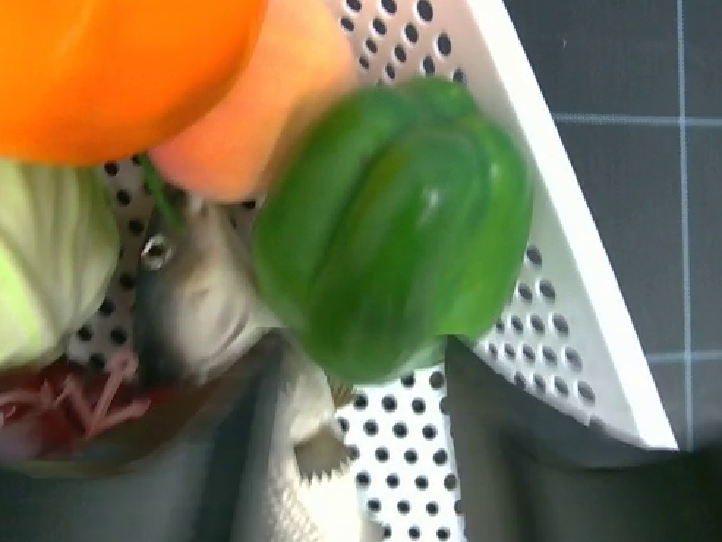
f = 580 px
Estimate depth: the point at x=180, y=314. Answer in a sentence.
Answer: The z-distance from the camera to the point at x=180, y=314 is 18.3 cm.
How far is the point at x=475, y=6 from where the picture was taken? Answer in a sentence.
Answer: By my estimate, the point at x=475, y=6 is 15.8 cm from the camera.
The point at x=448, y=166 — depth? Tell me briefly.
Answer: The point at x=448, y=166 sits 14.3 cm from the camera.
Work out how far the point at x=251, y=95 is from the camera's viewpoint. Answer in a sentence.
Answer: The distance from the camera to the point at x=251, y=95 is 15.9 cm.
Taking 40 cm as the threshold, is the point at x=287, y=450 beyond it from the camera? (Y/N)
Answer: N.
